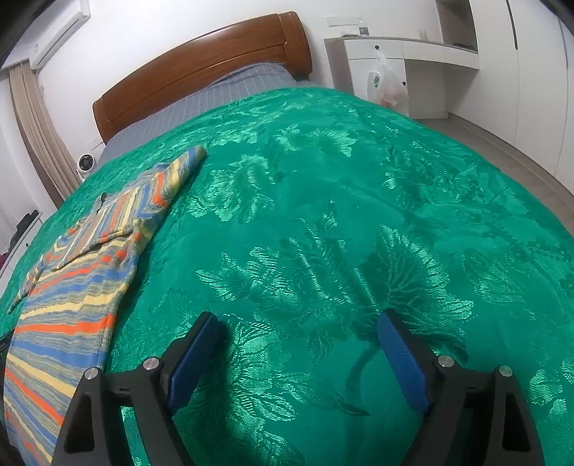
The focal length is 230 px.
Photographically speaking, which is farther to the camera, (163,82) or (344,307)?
(163,82)

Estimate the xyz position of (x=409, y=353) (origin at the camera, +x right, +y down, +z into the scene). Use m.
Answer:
(0.045, 0.043, 0.068)

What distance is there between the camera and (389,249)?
0.122 meters

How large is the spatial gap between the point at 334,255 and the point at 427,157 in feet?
0.452

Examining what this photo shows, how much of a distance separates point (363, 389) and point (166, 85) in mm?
1995

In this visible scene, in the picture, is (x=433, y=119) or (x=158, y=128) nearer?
(x=158, y=128)

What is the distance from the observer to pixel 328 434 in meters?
0.067

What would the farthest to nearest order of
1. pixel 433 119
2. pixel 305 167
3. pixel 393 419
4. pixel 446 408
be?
pixel 433 119
pixel 305 167
pixel 393 419
pixel 446 408

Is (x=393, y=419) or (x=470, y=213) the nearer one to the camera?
(x=393, y=419)

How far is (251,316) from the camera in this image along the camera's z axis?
0.390 ft

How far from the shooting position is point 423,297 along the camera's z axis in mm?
97

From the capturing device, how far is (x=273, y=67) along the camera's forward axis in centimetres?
125.3

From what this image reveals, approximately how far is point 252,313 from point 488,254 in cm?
13.9

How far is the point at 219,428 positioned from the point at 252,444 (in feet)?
0.059

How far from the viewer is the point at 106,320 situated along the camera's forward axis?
125 mm

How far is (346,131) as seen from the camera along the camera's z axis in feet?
0.787

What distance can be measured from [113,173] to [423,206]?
924 millimetres

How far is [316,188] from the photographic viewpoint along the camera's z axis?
0.186m

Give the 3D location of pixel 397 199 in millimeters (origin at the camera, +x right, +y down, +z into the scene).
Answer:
(77, -24, 149)

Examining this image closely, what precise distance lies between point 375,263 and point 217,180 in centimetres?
20.5

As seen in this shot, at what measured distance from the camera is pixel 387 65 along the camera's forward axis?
3.556 ft

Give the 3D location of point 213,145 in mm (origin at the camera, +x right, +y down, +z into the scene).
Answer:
(-131, -156, 380)

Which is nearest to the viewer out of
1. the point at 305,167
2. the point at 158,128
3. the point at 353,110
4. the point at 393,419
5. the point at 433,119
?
the point at 393,419
